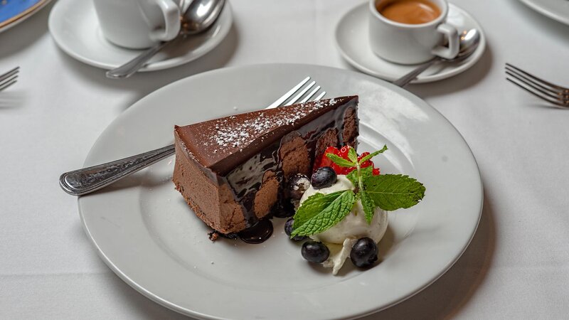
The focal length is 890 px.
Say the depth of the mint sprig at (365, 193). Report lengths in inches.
21.5in
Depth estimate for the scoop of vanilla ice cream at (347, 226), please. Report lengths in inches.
21.6in
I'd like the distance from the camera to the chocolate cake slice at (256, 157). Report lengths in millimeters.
575mm
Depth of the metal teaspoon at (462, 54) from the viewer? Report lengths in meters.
0.719m
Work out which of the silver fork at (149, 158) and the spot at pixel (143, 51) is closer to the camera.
the silver fork at (149, 158)
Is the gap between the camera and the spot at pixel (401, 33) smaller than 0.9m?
yes
